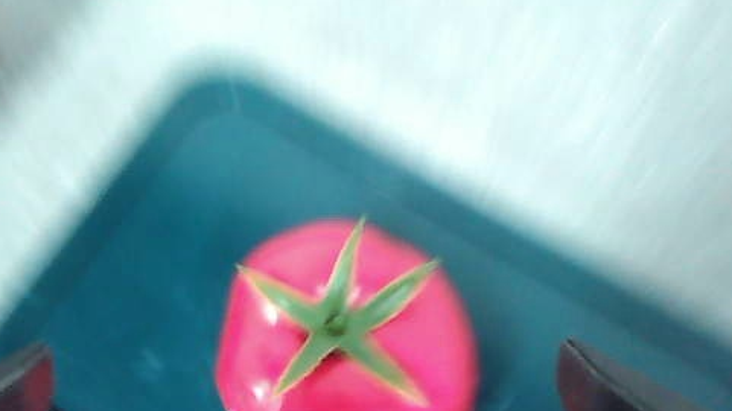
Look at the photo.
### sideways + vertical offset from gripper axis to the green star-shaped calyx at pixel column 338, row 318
0.9 cm right, then 2.6 cm down.

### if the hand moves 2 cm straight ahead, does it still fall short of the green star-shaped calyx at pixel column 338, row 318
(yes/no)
Yes.

